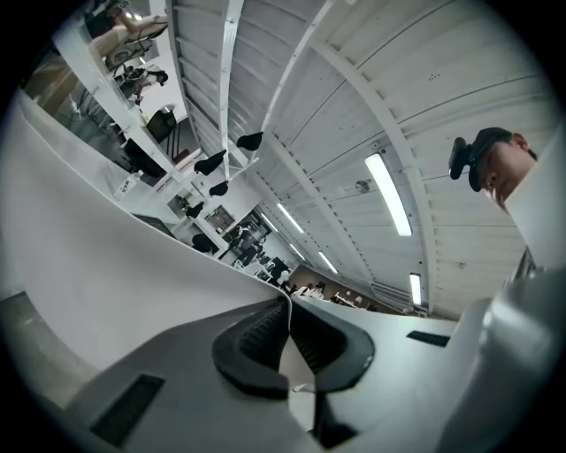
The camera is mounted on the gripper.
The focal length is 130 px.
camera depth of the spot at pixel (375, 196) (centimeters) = 178
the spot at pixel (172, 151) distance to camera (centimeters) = 288
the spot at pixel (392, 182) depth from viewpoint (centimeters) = 113
